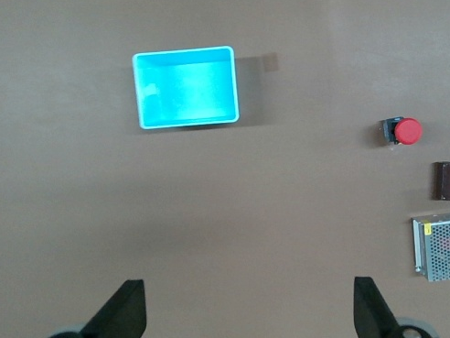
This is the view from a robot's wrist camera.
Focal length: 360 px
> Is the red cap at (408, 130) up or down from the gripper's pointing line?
It's up.
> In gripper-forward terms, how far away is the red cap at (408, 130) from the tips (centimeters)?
Estimated 35.1 cm.
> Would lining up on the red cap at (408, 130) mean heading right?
yes
